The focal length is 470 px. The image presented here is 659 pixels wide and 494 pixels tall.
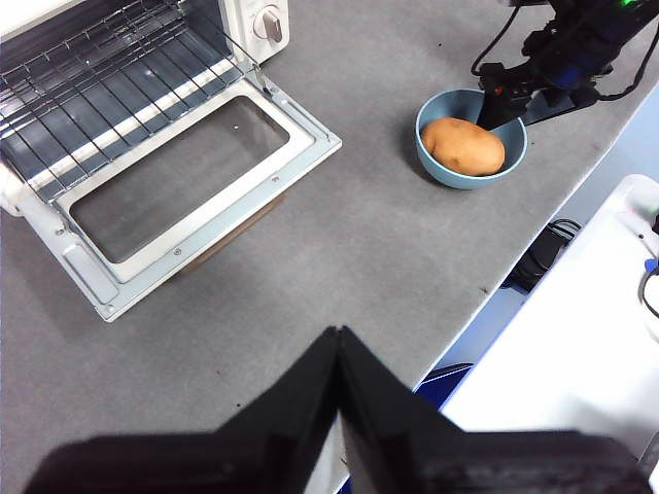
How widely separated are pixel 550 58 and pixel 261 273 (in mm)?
342

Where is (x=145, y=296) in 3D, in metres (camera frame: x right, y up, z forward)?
(-0.191, -0.049, 0.468)

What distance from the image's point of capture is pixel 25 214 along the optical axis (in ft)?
1.477

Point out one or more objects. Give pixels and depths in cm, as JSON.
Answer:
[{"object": "potato", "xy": [464, 145], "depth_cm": 50.1}, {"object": "oven door", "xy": [189, 183], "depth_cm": 52.3}]

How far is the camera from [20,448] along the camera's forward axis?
40.7cm

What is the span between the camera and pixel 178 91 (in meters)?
0.512

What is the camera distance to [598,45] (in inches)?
15.57

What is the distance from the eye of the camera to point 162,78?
21.45 inches

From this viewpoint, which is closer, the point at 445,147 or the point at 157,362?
the point at 157,362

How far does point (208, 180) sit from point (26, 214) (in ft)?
0.579

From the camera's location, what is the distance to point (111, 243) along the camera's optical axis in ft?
1.606

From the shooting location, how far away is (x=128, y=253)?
0.486 metres

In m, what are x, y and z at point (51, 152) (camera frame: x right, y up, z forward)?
(-0.293, 0.098, 0.483)

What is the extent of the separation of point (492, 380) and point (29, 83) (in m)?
0.577

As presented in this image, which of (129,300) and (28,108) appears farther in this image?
(28,108)

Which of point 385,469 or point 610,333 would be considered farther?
point 610,333

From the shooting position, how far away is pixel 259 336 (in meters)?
0.458

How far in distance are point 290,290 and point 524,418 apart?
0.834 ft
